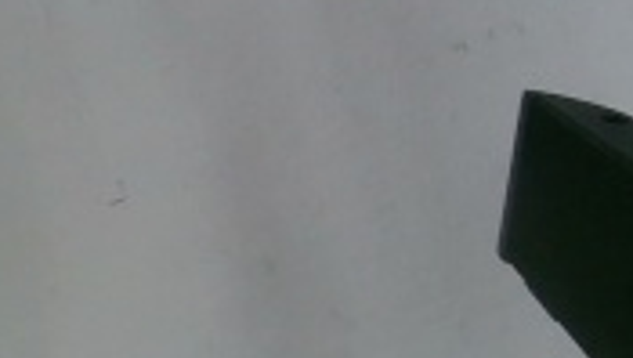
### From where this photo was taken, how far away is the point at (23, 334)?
~24.6 centimetres

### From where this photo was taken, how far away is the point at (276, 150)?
~24.7 centimetres

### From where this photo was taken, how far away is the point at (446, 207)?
~26.2 centimetres

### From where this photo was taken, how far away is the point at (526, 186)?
~11.0 centimetres

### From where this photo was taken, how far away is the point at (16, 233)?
~23.8 centimetres

